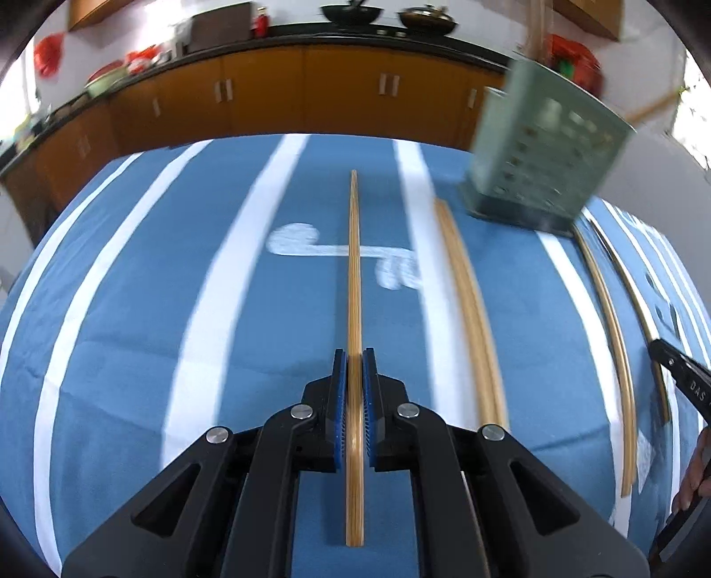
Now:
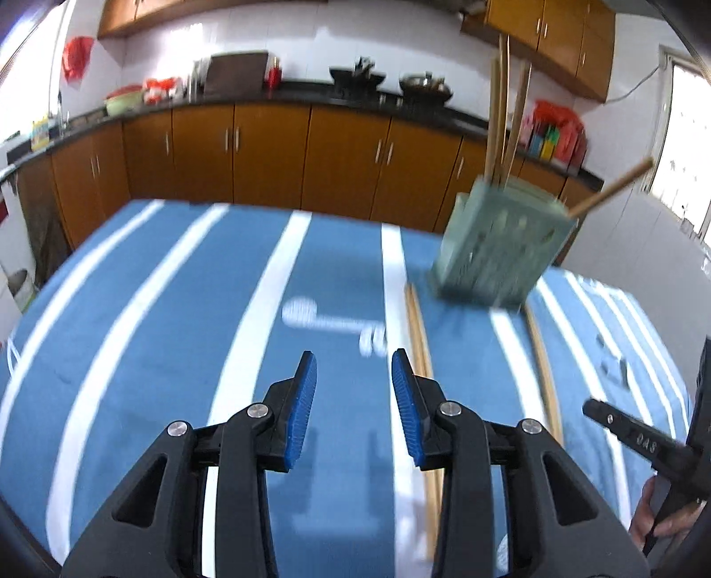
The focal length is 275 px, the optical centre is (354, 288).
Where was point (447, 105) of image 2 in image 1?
[451, 36]
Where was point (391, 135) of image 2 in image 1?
[395, 66]
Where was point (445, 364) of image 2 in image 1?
[499, 296]
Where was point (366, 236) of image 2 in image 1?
[377, 149]
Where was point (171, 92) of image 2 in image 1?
[155, 59]
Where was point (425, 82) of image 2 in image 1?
[425, 13]
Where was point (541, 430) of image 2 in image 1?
on the gripper
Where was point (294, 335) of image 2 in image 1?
[287, 267]
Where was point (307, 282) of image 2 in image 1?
[303, 206]
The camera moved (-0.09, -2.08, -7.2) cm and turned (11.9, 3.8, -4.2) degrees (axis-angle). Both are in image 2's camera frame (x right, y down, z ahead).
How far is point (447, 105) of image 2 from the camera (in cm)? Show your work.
In image 1: (451, 36)
Lens distortion: too large to triangulate
Depth by eye ≈ 151.2 cm
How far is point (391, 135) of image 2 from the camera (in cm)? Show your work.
In image 1: (395, 66)
Lens distortion: too large to triangulate
Depth by eye ≈ 118.5 cm
